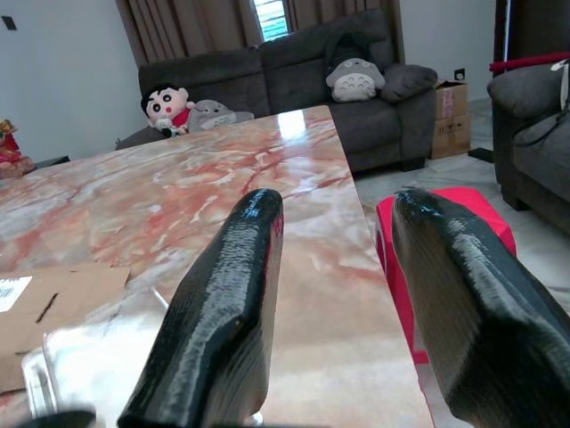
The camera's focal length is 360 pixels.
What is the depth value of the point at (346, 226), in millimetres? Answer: About 368 millimetres.
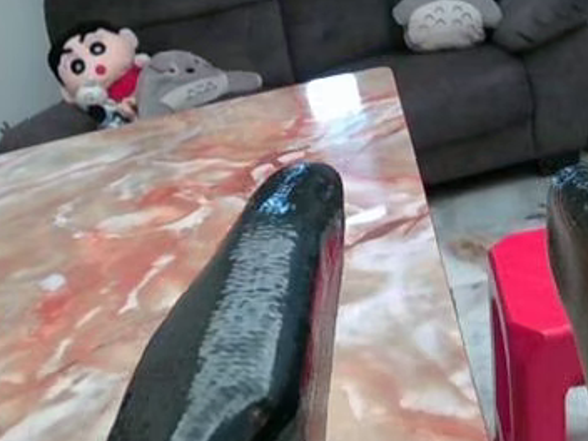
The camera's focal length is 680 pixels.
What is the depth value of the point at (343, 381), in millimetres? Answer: About 327 millimetres.
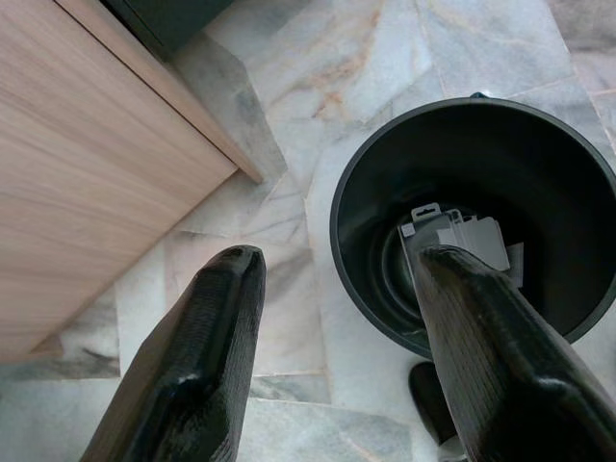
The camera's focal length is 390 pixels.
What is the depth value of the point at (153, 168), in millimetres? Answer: About 554 millimetres.
